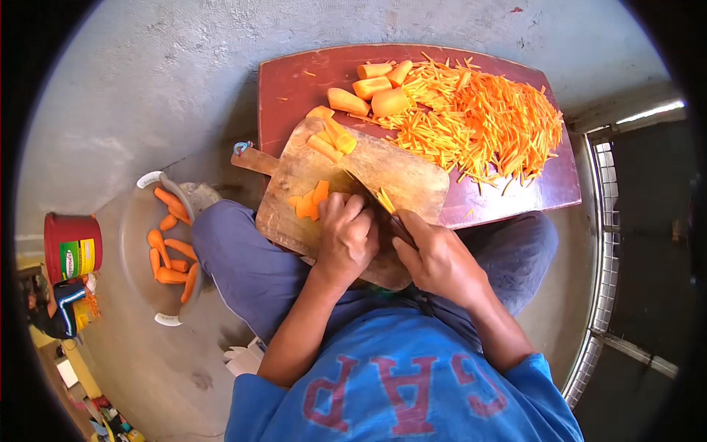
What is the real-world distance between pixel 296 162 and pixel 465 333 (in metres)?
0.44

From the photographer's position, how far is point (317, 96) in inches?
15.04

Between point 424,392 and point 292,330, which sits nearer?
point 424,392

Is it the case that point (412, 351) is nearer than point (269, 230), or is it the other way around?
point (412, 351)

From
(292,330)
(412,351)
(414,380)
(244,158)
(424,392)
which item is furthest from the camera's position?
(244,158)

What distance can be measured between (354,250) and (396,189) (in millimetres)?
141

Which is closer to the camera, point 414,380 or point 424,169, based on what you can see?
point 414,380

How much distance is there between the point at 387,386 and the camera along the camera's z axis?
8.69 inches

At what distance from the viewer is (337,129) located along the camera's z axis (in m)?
0.36

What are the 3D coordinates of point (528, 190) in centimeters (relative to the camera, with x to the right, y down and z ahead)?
(40.2, -10.0, 42.9)

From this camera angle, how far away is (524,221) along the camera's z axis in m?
0.40

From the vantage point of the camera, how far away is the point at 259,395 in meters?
0.23

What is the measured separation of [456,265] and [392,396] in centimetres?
17.2

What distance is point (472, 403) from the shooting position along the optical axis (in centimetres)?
16.8

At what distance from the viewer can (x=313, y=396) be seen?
21.2cm

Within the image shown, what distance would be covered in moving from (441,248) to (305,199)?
0.23 meters

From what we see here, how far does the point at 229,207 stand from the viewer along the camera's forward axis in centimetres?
33.1

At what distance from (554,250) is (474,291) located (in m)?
0.31

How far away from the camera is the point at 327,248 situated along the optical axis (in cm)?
32.0

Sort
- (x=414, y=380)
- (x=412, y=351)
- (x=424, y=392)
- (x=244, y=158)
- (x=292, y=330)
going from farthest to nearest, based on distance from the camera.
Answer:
(x=244, y=158), (x=292, y=330), (x=412, y=351), (x=414, y=380), (x=424, y=392)

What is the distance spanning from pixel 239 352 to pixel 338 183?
38.66 inches

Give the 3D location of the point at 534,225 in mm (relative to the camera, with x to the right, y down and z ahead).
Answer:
(369, -14, 380)

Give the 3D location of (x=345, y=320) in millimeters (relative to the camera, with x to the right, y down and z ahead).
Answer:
(-30, 161, 387)
